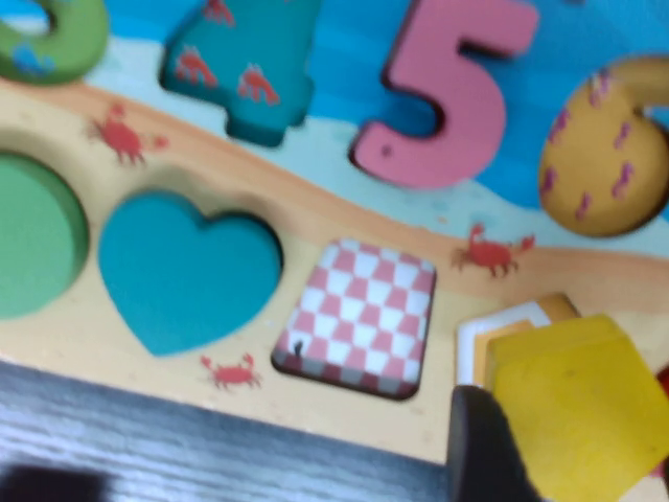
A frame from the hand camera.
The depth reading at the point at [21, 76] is 10.0 cm.
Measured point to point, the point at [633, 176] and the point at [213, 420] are 8.8 cm apart.
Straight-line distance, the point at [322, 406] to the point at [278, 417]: 0.8 cm.
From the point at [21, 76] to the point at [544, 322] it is 9.6 cm.
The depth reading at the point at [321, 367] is 11.6 cm.
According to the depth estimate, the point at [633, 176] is 10.7 cm from the camera.
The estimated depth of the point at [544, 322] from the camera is 11.1 cm.
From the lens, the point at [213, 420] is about 12.3 cm away.
